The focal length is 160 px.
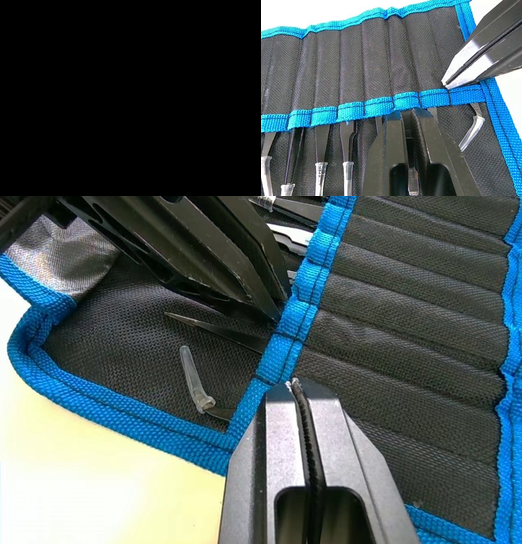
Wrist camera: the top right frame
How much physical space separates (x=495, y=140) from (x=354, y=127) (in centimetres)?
8.7

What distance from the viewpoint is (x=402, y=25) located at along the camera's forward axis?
12.9cm

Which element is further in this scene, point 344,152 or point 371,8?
point 371,8

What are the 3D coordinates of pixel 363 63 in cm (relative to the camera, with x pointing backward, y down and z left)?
(-11.9, -2.5, 2.1)

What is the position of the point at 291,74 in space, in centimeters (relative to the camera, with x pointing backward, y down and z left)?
(-12.2, -1.7, 7.6)

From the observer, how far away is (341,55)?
0.13m

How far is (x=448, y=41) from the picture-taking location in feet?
0.40

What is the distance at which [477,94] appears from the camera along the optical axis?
103mm

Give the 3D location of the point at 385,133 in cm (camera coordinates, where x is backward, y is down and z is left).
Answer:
(-6.9, 1.6, 0.2)

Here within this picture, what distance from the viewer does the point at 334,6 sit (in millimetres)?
140

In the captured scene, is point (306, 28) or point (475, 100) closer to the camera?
point (475, 100)

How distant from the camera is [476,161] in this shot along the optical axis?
0.298 ft

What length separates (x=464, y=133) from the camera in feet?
0.32

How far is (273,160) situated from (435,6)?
16.4 centimetres

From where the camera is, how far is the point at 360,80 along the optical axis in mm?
114

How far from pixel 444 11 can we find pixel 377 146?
4.89 inches

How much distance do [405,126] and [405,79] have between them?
3.3 cm

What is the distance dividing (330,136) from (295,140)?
0.02 metres

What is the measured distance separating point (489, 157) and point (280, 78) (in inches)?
5.94

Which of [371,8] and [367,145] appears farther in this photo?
[371,8]

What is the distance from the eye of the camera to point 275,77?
120mm
